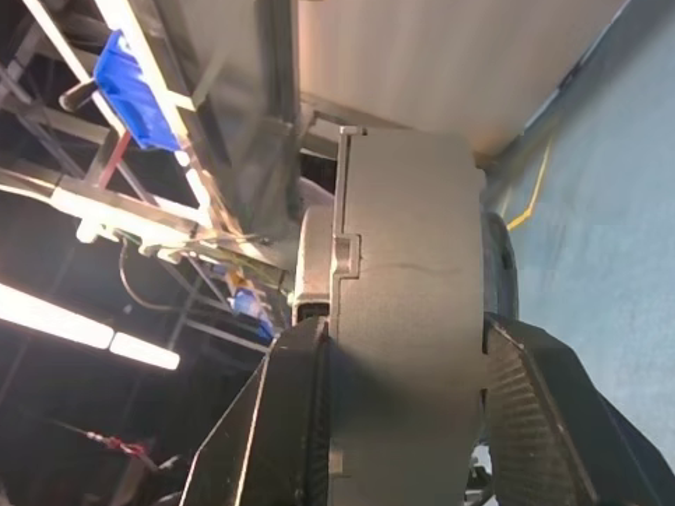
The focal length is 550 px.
| distance between the point at [643, 449] and the point at [232, 411] (inches) | 2.0 |
| the point at [647, 453] depth value (inches) | 2.6 |
| 3D distance between the point at [647, 453] and the point at [433, 182] (inches) | 2.2 |
